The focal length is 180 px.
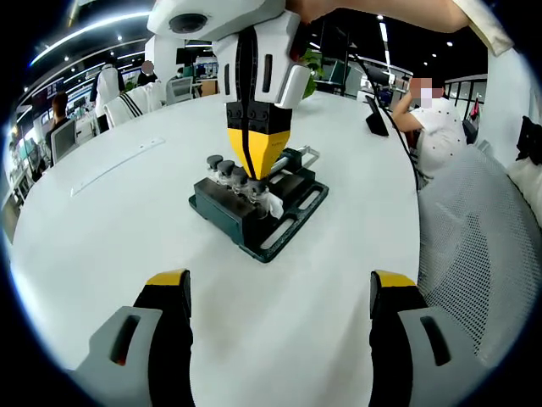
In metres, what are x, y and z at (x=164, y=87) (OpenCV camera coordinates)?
(-0.730, -0.698, 0.828)

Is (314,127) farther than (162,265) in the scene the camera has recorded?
Yes

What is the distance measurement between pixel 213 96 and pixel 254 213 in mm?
1166

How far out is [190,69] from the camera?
8.892 ft

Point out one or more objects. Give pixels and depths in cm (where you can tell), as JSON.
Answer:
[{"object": "end vial", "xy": [257, 188], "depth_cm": 16.0}, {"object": "mesh chair", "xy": [473, 237]}]

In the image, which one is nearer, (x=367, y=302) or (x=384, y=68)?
(x=367, y=302)

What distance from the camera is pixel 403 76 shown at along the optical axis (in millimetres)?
3654

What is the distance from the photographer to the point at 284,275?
157 mm

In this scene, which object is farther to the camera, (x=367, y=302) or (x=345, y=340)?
(x=367, y=302)

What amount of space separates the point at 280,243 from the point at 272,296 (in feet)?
0.184

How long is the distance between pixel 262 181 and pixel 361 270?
0.445 feet

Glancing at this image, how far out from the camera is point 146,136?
432mm

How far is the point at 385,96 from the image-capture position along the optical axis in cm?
407.7

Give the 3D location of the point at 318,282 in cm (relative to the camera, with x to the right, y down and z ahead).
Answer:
(3.9, 8.1, 15.2)

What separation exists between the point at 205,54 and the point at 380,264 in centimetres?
567.0

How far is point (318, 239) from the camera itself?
19.3cm

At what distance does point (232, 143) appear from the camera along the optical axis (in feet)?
0.481

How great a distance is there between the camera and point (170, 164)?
30.3cm
